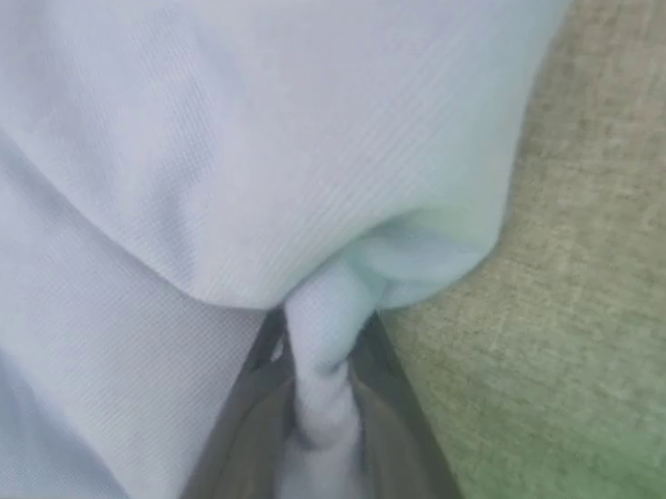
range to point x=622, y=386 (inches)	2.9
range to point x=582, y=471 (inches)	3.2
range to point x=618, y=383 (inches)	2.9
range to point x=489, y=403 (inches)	3.4
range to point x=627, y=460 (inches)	3.0
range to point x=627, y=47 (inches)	2.6
